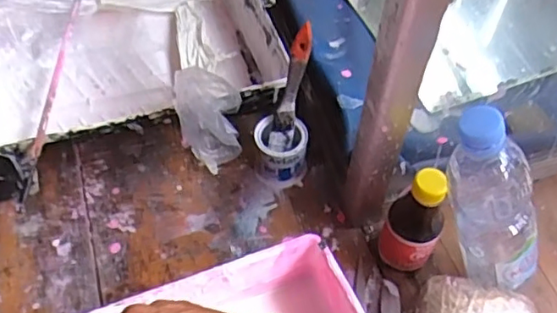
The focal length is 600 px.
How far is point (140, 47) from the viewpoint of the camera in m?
0.75

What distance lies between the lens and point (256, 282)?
55.0cm

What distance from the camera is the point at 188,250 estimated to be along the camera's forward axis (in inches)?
24.40

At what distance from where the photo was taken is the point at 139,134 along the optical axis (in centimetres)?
70.2

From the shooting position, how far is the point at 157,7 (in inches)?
31.44

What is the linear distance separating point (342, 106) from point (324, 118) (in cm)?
4.2

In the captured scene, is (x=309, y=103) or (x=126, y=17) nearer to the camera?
(x=309, y=103)

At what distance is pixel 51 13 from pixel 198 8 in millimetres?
190

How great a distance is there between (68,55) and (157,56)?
0.11 m

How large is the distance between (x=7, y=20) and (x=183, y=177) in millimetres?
281

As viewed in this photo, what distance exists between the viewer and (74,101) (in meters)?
0.69

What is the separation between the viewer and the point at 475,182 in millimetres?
467

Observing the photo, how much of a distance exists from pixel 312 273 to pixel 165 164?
8.63 inches

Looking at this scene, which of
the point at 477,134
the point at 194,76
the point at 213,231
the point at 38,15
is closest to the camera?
the point at 477,134

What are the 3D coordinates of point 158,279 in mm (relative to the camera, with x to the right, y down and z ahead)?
(-121, 124, 602)

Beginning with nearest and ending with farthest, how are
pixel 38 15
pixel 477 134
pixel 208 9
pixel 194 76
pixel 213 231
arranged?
pixel 477 134 → pixel 194 76 → pixel 213 231 → pixel 38 15 → pixel 208 9

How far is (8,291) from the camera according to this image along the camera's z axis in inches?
23.24

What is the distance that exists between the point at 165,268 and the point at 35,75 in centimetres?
28.7

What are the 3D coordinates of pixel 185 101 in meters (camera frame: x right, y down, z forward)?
(-0.089, -0.053, 0.570)

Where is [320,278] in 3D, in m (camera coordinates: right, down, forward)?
(0.040, 0.116, 0.568)

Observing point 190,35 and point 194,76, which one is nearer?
point 194,76

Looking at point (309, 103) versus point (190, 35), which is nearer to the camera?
point (309, 103)

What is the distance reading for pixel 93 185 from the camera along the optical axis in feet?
2.17
